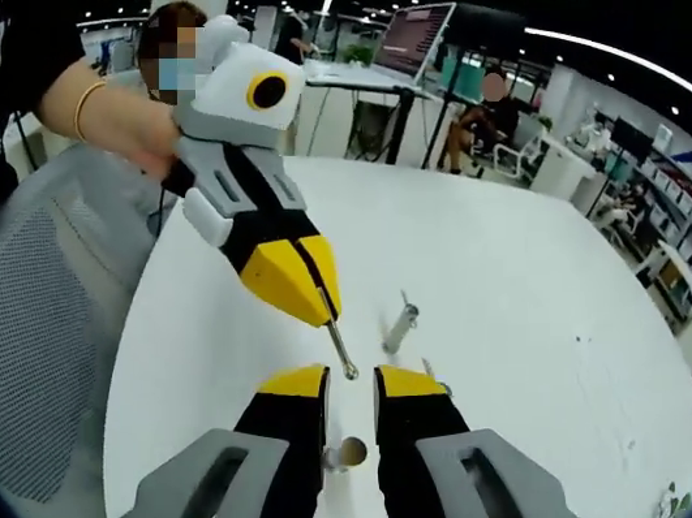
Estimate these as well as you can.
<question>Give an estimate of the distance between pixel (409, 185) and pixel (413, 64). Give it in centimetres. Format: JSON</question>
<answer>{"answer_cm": 29.9}</answer>
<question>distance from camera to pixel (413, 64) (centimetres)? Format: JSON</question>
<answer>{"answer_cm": 50.3}</answer>
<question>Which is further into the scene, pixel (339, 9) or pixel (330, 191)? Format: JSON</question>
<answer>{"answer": "pixel (339, 9)"}</answer>
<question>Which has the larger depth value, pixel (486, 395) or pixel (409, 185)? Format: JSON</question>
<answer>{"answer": "pixel (409, 185)"}</answer>
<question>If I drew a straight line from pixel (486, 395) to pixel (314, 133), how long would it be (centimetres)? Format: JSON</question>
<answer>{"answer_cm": 202.8}</answer>
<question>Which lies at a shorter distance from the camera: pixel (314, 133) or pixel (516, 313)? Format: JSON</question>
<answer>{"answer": "pixel (516, 313)"}</answer>
